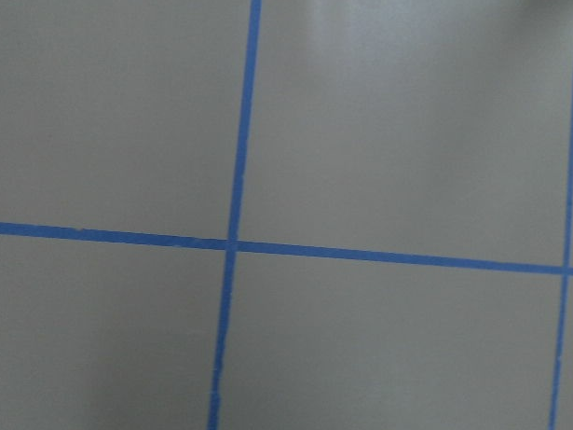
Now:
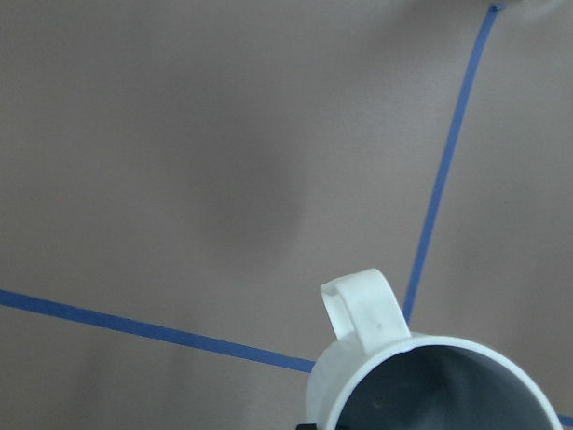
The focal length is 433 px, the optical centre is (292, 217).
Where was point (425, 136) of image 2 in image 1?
[558, 89]
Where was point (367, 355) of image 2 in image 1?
out of view
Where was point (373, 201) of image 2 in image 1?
[534, 142]
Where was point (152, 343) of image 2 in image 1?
[420, 266]
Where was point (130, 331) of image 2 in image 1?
[406, 260]
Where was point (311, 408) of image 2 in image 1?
out of view
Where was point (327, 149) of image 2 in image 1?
[499, 112]
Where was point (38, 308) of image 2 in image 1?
[351, 255]
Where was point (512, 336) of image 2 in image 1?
out of view
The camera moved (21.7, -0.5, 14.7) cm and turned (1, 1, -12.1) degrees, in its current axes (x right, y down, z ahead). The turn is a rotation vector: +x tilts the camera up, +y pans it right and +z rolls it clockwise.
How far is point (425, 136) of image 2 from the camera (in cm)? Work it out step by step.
In image 1: (558, 89)
Lens distortion: small
Corrected for the turn = (558, 89) rotated by (-1, -1, 12.1) degrees = (566, 155)
Shift in x = 566 - 425 = 141 px
Pixels from centre = 566 - 292 = 274 px
Depth = (focal length * move right - pixels from centre * move ahead) / shift = (433 * 21.7 - 274 * 14.7) / 141 = (9396.1 - 4027.8) / 141 = 5368.3 / 141 = 38.1 cm
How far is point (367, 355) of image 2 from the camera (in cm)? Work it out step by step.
In image 1: out of view, so can't triangulate
Depth: about 17.4 cm
